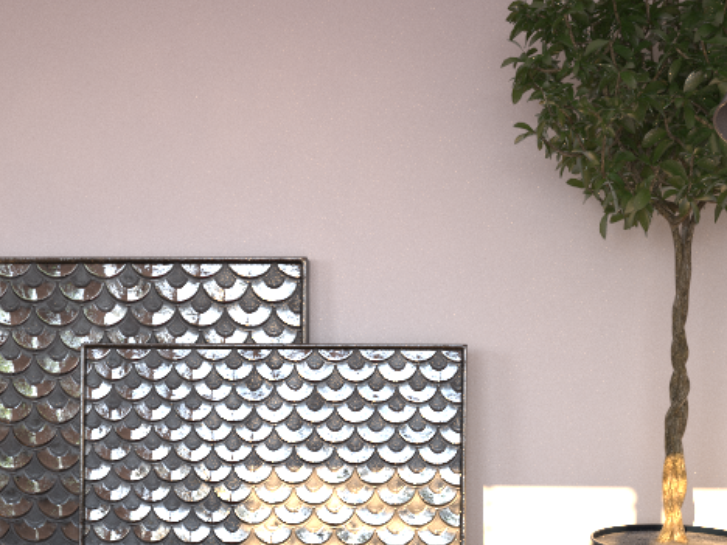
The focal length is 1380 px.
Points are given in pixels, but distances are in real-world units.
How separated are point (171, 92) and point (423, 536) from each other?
1.38 metres

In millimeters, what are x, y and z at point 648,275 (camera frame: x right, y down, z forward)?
(764, 12, 3753)

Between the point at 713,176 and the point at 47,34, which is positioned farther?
the point at 47,34

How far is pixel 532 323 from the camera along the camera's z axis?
3.76m

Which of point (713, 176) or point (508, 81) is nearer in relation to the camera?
point (713, 176)

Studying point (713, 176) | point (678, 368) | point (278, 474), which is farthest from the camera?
point (278, 474)

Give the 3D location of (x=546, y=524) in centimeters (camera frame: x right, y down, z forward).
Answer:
(50, 69, 376)

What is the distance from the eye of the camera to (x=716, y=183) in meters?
3.13

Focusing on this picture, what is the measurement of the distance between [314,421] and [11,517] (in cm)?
89

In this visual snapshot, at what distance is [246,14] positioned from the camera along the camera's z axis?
379 centimetres

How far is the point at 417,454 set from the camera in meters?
3.58

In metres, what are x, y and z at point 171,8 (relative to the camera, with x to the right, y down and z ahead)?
(-0.52, -0.71, 3.80)

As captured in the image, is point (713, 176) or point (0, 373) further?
point (0, 373)

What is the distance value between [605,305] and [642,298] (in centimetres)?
10

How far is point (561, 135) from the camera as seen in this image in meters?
3.22

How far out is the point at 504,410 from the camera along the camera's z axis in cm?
377

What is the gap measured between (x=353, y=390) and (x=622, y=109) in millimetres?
1019

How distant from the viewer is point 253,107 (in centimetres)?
379

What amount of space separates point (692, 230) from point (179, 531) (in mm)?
1510

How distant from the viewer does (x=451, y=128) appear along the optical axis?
12.4 ft

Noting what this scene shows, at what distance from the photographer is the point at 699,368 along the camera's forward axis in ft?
12.3

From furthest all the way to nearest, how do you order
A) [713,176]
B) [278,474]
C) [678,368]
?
[278,474] → [678,368] → [713,176]

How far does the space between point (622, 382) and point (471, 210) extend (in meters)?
0.62
